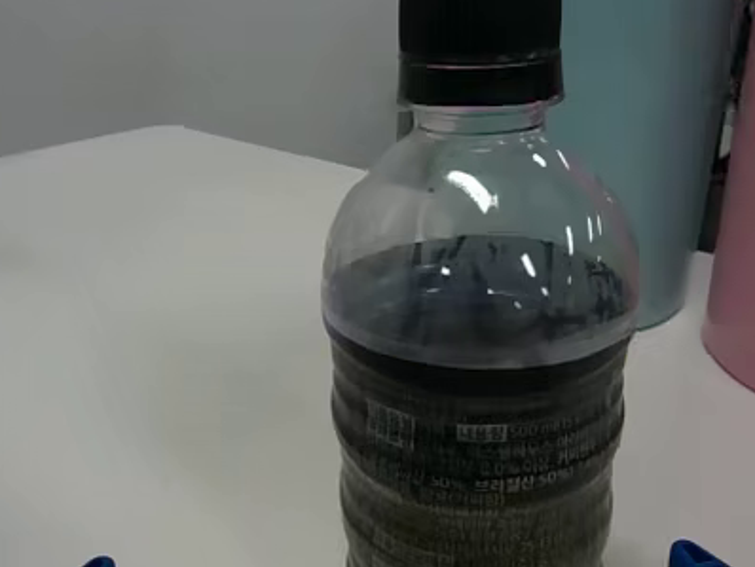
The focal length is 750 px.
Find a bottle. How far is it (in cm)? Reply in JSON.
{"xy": [480, 319], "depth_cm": 13.5}
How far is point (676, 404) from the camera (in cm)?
33.9
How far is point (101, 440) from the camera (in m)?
0.33
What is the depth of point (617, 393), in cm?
16.1
